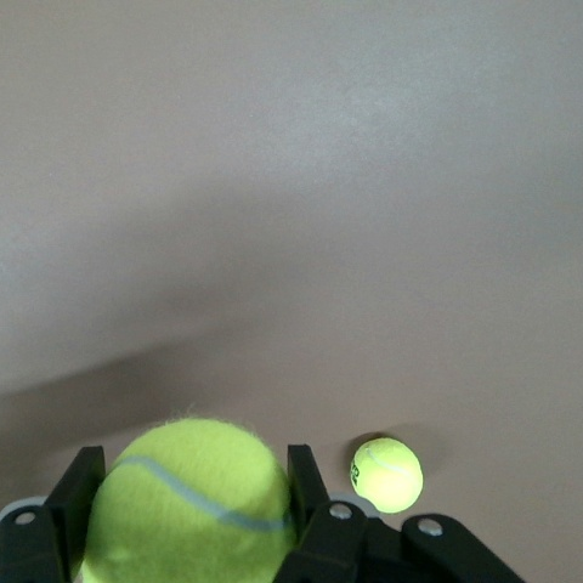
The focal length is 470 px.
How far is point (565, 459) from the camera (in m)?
0.48
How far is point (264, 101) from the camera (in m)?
0.41
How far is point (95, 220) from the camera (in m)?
0.45
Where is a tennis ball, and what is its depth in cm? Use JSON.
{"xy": [192, 504], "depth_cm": 12.0}
